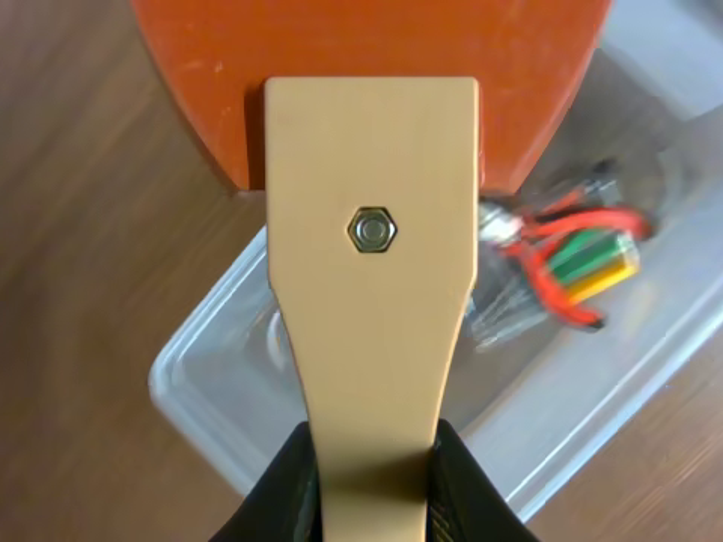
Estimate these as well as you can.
- Report the depth value at the hex bolt near x=375, y=228. In m, please.
- 0.077 m
- From the camera, how far is the spot at pixel x=170, y=473 in m?
- 0.355 m
- the camera and the spot at pixel x=35, y=481 less than 0.2 m apart? Return a boolean.
- False
- Find the depth of the spot at pixel x=538, y=176. In m, please.
- 0.312 m
- How far is the spot at pixel x=443, y=54 from me, looking through this camera in m?
- 0.075 m
- Distance of the spot at pixel x=508, y=56 from the lens in m?
- 0.075 m
- Tell me the distance from the viewpoint to the spot at pixel x=549, y=514. In m, please.
- 0.324 m
- Distance from camera to the spot at pixel x=607, y=160: does it exceed 0.14 m? Return a boolean.
- True
